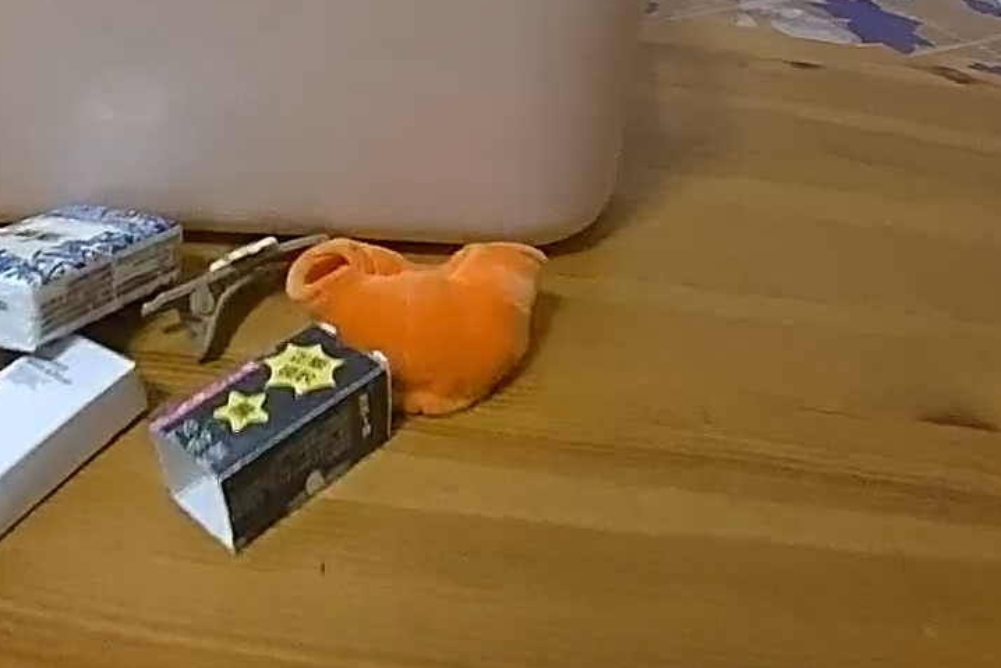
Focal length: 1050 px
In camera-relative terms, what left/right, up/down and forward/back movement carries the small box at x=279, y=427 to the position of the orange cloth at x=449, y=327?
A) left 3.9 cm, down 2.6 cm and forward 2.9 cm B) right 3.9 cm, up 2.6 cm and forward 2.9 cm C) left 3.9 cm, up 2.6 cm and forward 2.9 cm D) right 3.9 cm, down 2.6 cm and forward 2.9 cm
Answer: B
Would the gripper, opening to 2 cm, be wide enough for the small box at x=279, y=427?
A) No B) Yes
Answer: A
